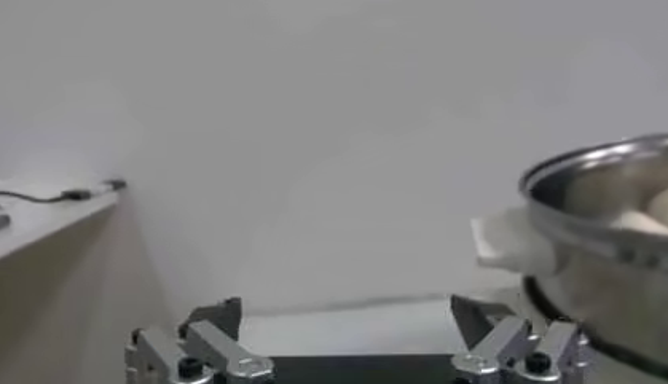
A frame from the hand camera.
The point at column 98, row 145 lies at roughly 722 millimeters from the camera.
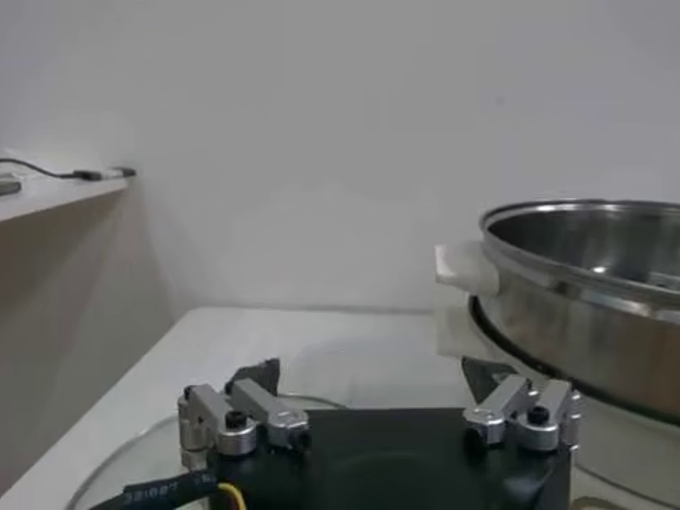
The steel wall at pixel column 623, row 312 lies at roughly 235 millimeters from the camera.
